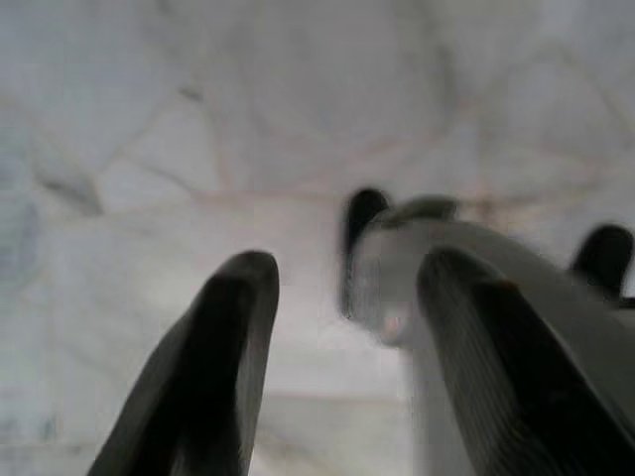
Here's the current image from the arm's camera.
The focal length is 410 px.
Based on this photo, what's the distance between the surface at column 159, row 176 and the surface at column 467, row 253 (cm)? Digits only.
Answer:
61
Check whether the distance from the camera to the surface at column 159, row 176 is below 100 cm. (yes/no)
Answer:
yes
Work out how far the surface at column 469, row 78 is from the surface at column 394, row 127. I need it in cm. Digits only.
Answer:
13
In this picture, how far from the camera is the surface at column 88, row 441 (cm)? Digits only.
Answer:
73
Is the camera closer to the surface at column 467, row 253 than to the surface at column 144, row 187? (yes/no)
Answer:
yes
